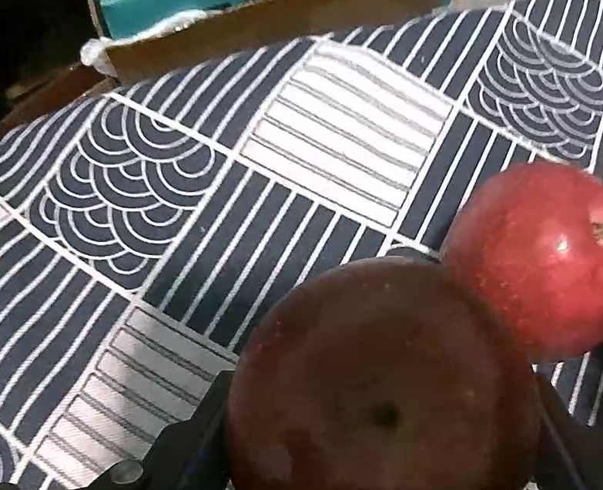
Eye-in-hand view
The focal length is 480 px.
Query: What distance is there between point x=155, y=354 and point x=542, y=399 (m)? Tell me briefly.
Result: As the crow flies, point x=155, y=354 to point x=542, y=399 is 0.130 metres.
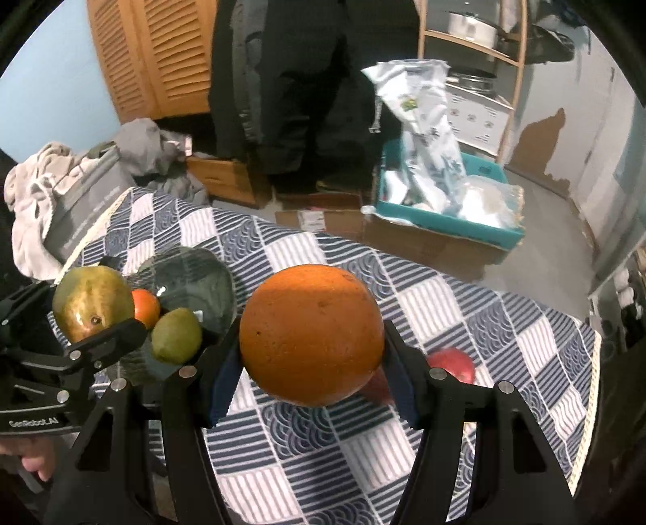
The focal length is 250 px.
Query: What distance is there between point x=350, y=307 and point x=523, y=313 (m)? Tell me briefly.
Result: As the crow flies, point x=350, y=307 to point x=523, y=313 is 0.361 metres.
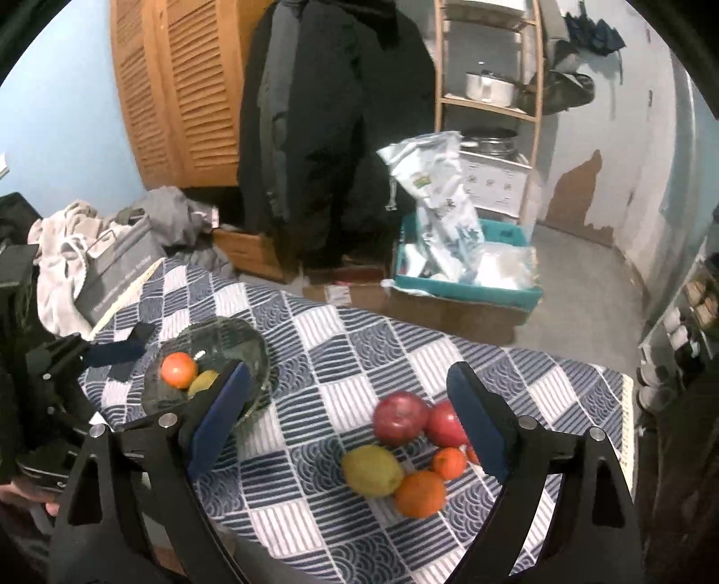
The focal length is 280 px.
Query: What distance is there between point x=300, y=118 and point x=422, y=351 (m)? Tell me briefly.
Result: As the crow flies, point x=300, y=118 to point x=422, y=351 is 0.532 metres.
